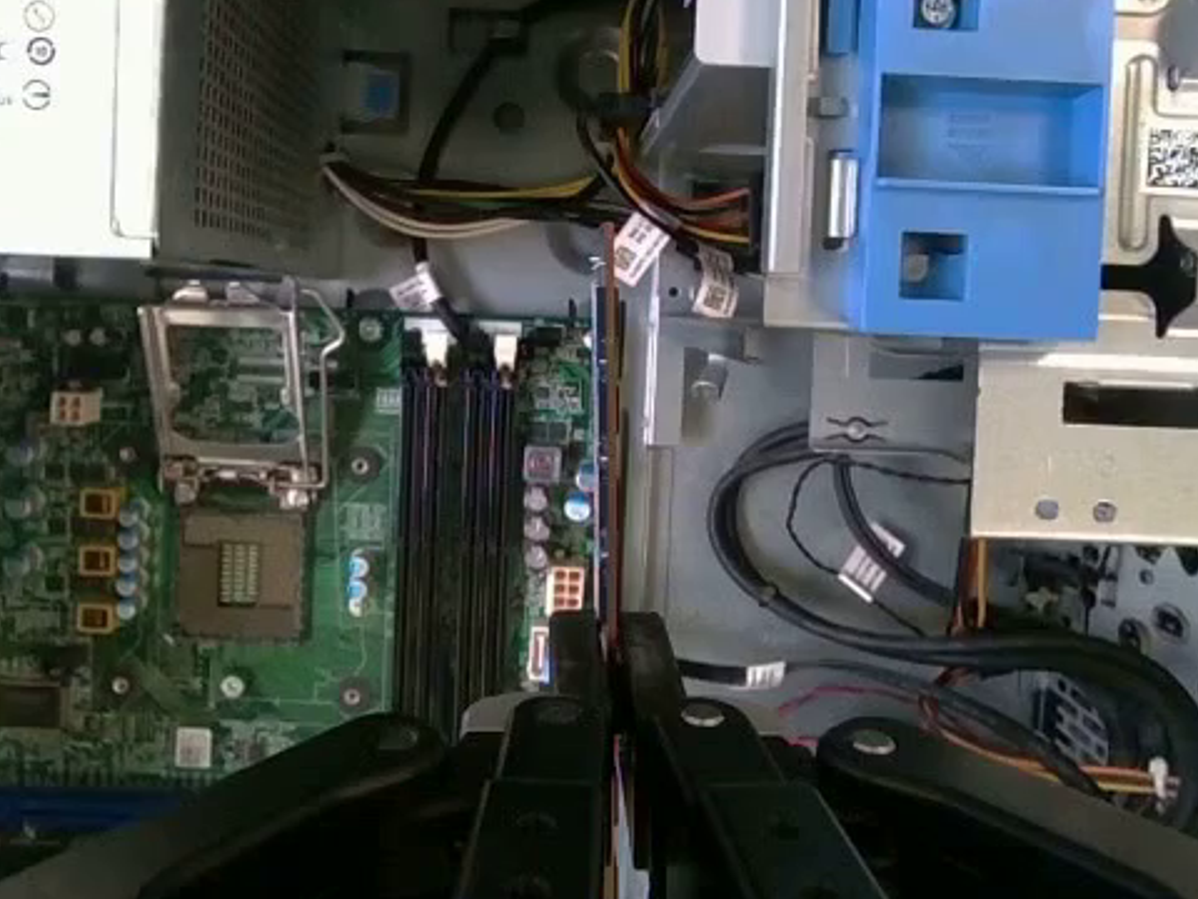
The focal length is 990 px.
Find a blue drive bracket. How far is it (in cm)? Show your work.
Location: (974, 8)
Edge pixels: (857, 78), (1109, 90)
Size in the image = √((1109 - 857)² + (90 - 78)²) = 252 px
Physical size ≈ 4.1 cm
Depth = focal length × physical size / size in the image = 990 × 4.1 / 252 = 16.1 cm
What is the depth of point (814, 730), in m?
0.325
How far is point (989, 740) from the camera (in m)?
0.291
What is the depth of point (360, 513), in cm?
31.5
